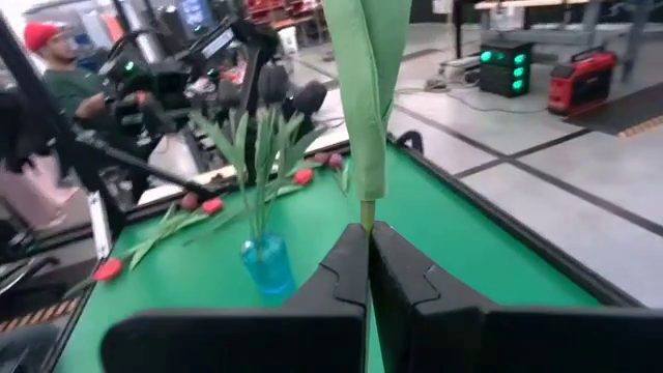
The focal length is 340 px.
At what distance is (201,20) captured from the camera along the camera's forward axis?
315.7 centimetres

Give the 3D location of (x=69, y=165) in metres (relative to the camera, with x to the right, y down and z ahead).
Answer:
(-0.587, -0.043, 0.743)

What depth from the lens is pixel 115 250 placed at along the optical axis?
755 millimetres

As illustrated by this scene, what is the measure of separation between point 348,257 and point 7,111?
10.206 ft

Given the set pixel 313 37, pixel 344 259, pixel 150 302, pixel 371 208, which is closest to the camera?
pixel 344 259

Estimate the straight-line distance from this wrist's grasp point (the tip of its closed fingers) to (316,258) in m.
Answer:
0.493

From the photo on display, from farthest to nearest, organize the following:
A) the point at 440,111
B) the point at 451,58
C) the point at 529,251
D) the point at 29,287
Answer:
the point at 451,58
the point at 440,111
the point at 29,287
the point at 529,251

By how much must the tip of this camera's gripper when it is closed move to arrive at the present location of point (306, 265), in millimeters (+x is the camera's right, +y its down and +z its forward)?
(-53, 122, 469)

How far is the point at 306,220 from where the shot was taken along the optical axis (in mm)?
701

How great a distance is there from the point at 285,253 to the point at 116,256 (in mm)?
447

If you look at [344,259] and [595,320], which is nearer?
[595,320]

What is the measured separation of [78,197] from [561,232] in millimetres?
4065

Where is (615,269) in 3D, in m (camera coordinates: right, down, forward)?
(1.287, 0.386, 1.491)

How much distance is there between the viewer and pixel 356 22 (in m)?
0.093

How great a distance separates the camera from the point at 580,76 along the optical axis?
276.9cm

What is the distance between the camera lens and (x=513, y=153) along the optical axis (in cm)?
253.1

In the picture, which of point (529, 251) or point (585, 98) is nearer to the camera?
point (529, 251)

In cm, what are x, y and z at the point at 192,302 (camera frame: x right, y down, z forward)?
(-23.3, 19.7, 55.8)

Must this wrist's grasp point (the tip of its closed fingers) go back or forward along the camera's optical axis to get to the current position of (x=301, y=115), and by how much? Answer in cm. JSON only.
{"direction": "forward", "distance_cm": 32.2}

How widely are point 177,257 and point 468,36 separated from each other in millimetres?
5313

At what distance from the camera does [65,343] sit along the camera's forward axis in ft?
1.751

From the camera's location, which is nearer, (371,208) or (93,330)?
(371,208)

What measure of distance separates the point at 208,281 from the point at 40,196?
332.7cm

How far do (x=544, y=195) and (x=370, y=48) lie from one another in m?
2.340

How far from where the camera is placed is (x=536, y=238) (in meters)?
0.506

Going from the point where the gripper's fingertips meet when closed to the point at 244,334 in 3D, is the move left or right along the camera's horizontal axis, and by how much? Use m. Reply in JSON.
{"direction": "left", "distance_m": 0.019}

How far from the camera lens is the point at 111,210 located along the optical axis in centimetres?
81.0
